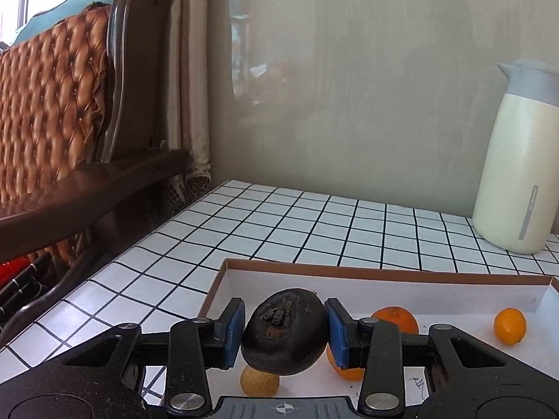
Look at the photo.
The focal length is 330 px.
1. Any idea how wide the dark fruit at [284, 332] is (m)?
0.032
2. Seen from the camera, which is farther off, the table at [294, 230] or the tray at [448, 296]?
table
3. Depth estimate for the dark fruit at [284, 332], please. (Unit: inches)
4.8
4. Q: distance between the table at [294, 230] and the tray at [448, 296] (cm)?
22.4
